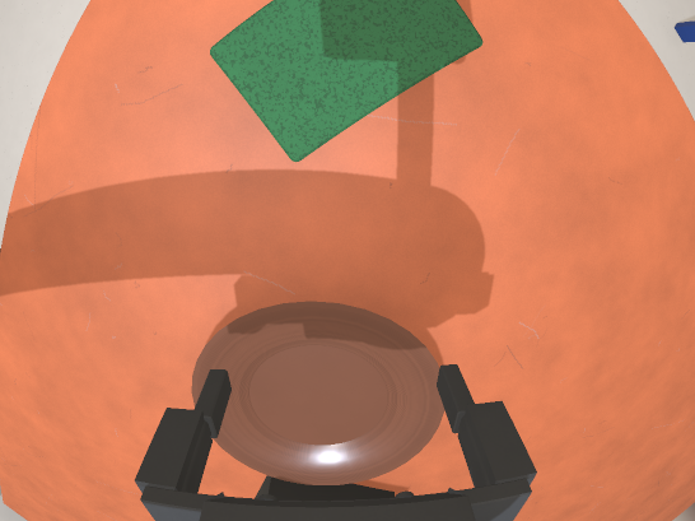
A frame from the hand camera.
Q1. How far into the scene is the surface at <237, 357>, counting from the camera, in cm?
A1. Roughly 18.6cm.

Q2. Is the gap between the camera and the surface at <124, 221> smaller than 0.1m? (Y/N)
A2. N.

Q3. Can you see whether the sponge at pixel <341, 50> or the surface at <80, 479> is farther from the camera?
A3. The surface at <80, 479>.

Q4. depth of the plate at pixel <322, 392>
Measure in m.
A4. Roughly 0.204m.

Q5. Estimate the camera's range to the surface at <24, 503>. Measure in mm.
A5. Roughly 314mm.

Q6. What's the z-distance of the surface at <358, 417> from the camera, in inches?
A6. Roughly 8.3in.

